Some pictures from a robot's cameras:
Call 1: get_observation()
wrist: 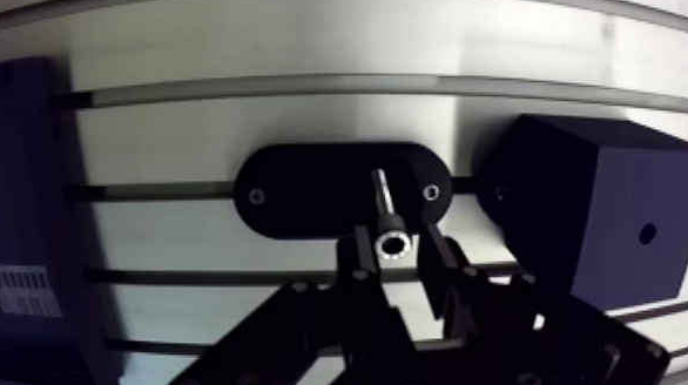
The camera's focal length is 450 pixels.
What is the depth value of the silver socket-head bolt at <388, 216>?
about 17.8 cm

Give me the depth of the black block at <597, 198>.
about 15.3 cm

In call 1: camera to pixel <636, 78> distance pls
about 20.9 cm

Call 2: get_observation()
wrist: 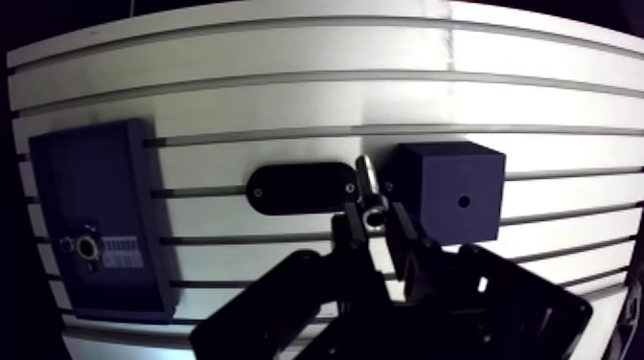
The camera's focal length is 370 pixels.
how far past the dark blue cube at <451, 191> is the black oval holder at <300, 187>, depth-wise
about 5.6 cm

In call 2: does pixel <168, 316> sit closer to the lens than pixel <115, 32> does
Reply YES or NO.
NO

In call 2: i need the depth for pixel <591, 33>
about 29.7 cm

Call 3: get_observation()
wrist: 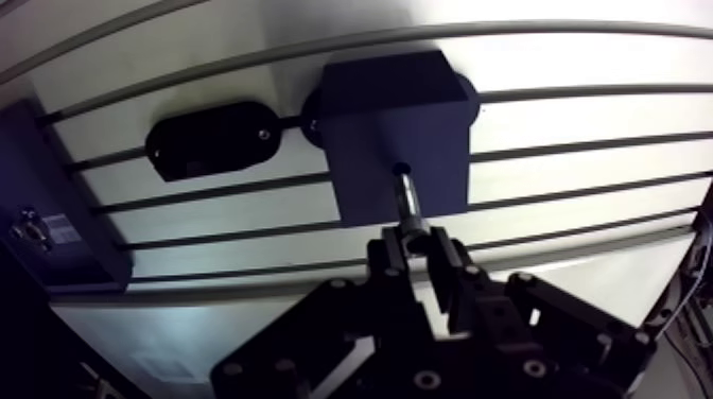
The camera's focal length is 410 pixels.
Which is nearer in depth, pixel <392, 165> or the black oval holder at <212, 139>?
pixel <392, 165>

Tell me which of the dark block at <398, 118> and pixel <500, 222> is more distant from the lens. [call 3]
pixel <500, 222>

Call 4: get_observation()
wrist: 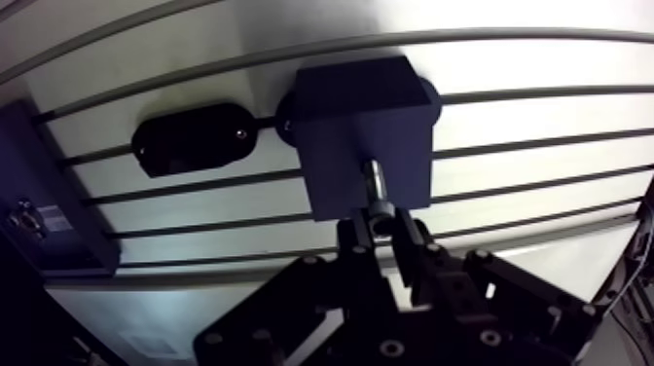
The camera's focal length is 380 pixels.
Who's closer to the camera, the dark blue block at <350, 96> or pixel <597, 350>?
the dark blue block at <350, 96>

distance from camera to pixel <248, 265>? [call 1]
about 23.0 cm

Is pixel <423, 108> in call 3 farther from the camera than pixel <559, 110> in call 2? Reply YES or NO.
NO

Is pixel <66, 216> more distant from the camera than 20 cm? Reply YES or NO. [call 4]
YES

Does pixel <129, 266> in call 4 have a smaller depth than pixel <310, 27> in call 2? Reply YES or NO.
NO

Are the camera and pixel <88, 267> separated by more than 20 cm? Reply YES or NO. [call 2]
YES

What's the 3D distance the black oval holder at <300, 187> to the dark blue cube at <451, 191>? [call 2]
about 13.0 cm

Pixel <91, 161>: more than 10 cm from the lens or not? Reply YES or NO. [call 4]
YES

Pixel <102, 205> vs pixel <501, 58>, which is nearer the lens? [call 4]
pixel <501, 58>

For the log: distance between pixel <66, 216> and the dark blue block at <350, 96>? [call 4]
about 28.1 cm

